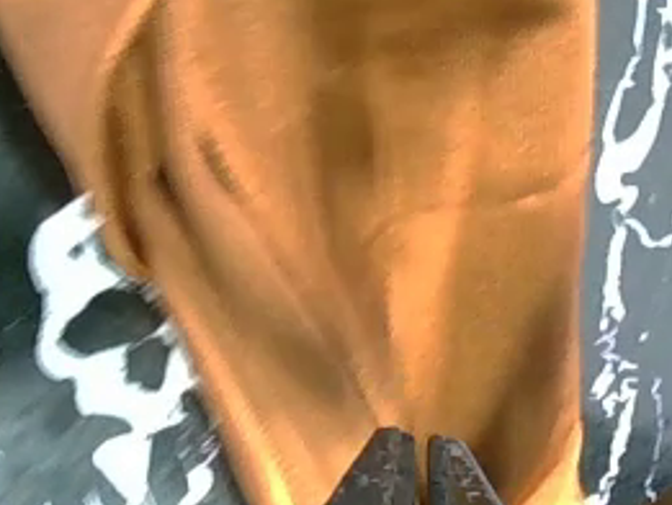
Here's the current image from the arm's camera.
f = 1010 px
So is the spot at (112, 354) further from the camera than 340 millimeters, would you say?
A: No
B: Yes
A
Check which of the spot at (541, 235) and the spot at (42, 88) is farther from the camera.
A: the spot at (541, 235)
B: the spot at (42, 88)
A
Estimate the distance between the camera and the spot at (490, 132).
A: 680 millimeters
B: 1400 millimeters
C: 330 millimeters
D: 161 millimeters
D
